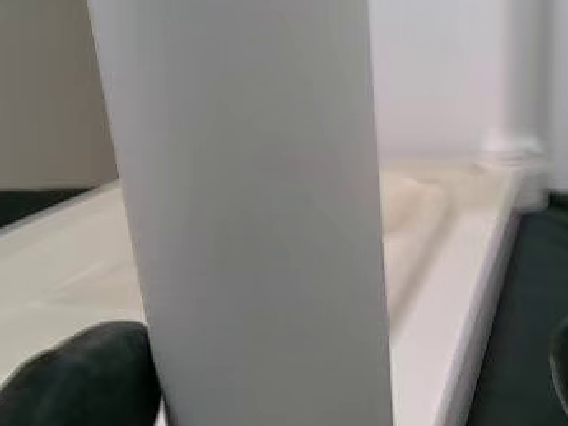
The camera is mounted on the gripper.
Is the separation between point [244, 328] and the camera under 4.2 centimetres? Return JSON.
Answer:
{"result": false}
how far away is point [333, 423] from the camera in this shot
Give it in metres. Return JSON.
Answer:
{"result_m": 0.08}
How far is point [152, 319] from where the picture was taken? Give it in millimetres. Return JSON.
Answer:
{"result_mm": 89}
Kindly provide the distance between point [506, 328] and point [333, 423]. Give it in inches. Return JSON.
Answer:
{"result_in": 12}
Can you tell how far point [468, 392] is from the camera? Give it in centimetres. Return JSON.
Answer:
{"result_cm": 30}
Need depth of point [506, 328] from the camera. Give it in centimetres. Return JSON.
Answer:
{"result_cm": 37}
